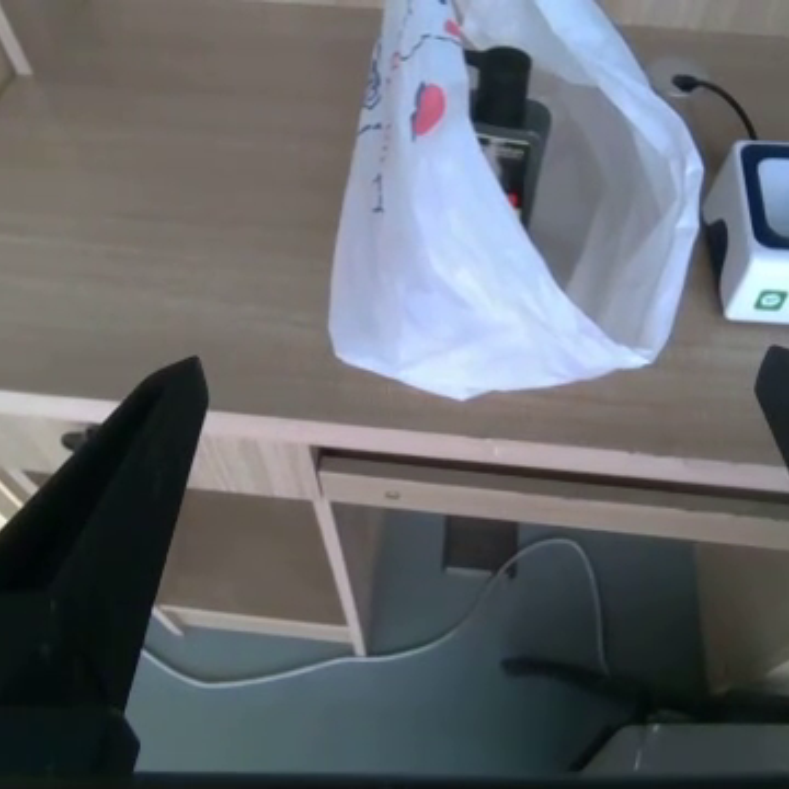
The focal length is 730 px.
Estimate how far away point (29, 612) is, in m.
0.079
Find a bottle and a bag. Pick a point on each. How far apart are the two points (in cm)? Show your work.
Bottle: pixel (511, 119), depth: about 43.4 cm
Bag: pixel (478, 310), depth: about 35.3 cm
Gap across the image: about 12.9 cm
Depth gap = 43.4 - 35.3 = 8.1 cm
Straight-line distance = sqrt(gap across the image^2 + depth gap^2) = sqrt(12.9^2 + 8.1^2) = 15.2 cm
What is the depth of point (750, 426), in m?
0.432
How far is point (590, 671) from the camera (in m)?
1.008
